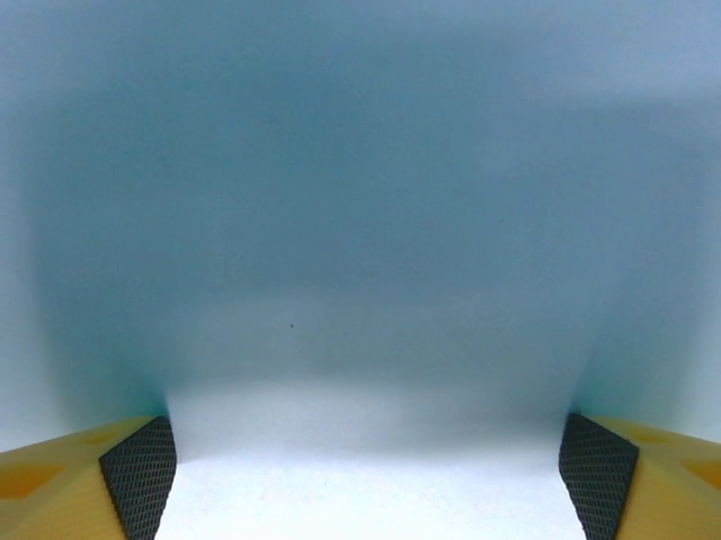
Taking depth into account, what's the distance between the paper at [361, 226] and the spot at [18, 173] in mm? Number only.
61
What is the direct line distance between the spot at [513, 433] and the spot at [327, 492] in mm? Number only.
42
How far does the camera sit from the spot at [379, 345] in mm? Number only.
85
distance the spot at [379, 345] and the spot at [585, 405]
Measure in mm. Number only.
44
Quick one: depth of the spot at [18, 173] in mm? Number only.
76
